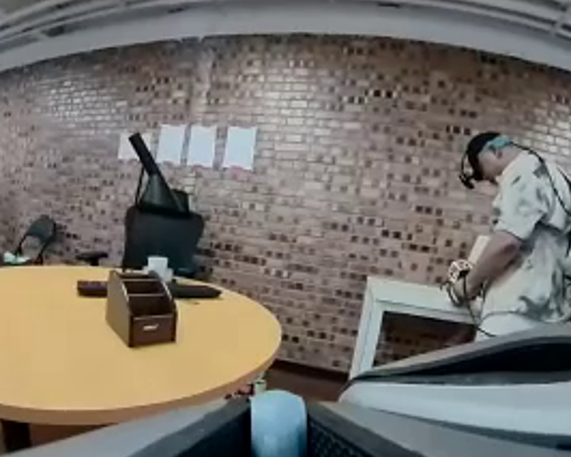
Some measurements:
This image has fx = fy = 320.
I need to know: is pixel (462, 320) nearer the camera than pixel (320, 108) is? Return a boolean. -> True
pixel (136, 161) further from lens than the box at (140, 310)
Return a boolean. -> True
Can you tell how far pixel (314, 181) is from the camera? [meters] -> 2.2 metres.
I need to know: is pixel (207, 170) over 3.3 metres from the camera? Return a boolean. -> False
